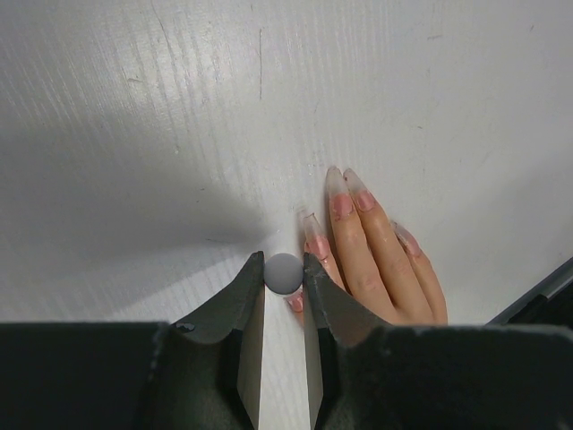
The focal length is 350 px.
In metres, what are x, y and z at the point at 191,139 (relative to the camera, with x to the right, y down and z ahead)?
(-0.035, -0.029, 0.127)

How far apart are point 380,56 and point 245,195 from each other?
87 millimetres

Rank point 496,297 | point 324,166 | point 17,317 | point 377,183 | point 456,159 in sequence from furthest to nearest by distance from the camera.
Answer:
point 496,297, point 456,159, point 377,183, point 324,166, point 17,317

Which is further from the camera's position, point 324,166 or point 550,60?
point 550,60

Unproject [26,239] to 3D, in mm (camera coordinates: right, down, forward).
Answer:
(-85, 6, 112)

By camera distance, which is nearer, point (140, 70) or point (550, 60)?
point (140, 70)

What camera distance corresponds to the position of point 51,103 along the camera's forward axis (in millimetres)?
102

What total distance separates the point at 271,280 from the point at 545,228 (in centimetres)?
32.0

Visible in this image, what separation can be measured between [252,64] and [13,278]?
0.11 metres

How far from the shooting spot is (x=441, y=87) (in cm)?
18.3

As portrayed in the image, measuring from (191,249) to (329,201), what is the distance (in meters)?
0.07

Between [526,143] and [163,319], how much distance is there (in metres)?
0.27

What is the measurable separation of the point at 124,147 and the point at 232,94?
4.2 cm

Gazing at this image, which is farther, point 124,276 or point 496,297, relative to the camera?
point 496,297

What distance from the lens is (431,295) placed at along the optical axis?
21.4cm

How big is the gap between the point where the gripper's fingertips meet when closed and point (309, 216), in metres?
0.03

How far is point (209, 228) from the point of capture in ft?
0.47

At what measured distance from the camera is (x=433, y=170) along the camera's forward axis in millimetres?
206

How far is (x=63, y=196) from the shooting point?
113mm

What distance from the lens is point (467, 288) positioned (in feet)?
0.95

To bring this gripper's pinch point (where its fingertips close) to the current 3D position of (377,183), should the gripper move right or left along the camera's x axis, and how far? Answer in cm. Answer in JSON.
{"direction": "right", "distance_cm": 4.8}

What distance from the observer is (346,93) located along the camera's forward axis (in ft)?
0.51

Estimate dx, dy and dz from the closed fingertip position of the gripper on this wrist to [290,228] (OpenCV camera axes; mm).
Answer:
(2, -13, 17)

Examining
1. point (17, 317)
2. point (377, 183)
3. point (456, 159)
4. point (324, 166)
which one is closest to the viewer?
point (17, 317)

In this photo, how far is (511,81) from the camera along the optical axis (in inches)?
8.38

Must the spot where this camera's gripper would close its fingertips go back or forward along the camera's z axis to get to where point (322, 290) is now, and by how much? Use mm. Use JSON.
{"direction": "back", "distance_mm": 49}

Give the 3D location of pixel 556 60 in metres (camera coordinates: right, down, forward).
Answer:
(0.177, -0.106, 0.230)
